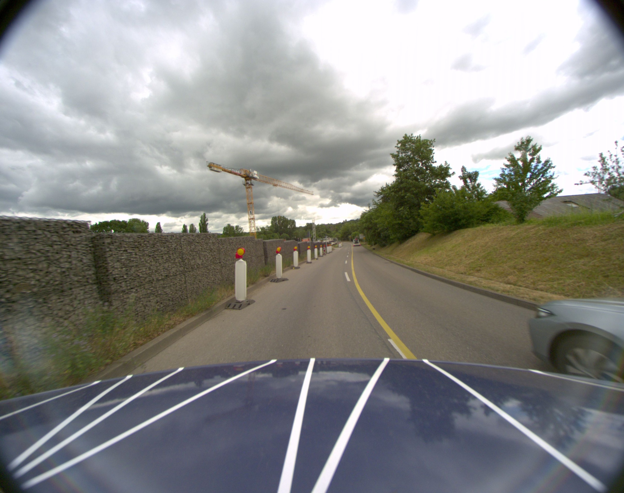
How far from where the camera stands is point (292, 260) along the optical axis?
1771cm

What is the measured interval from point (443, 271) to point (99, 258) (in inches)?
515

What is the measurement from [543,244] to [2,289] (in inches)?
554

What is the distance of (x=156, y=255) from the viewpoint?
482 cm

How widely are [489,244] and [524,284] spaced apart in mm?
5523

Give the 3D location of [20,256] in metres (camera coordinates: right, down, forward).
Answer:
(-3.71, 0.09, 2.78)

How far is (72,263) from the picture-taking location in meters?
3.33

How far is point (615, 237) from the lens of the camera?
6614 mm

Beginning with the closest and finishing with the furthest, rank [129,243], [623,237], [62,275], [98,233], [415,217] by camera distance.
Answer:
1. [62,275]
2. [129,243]
3. [623,237]
4. [415,217]
5. [98,233]

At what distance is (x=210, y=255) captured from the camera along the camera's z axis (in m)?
7.08

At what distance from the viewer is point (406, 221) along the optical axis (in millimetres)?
26305

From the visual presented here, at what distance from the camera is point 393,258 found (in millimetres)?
21843

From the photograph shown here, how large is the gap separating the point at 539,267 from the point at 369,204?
33160 mm

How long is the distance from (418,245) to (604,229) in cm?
1469

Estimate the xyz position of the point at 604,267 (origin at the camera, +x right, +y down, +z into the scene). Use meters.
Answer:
(7.75, 0.48, 5.82)

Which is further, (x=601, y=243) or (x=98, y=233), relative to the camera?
(x=98, y=233)

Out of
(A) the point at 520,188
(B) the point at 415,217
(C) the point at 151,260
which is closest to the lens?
(C) the point at 151,260

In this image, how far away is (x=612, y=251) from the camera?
20.3 feet

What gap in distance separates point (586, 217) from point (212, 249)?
46.0 feet

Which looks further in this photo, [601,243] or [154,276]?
[601,243]

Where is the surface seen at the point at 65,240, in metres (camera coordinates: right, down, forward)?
(-3.71, -0.13, 3.28)

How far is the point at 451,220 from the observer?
1792cm

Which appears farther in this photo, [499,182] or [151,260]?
[499,182]
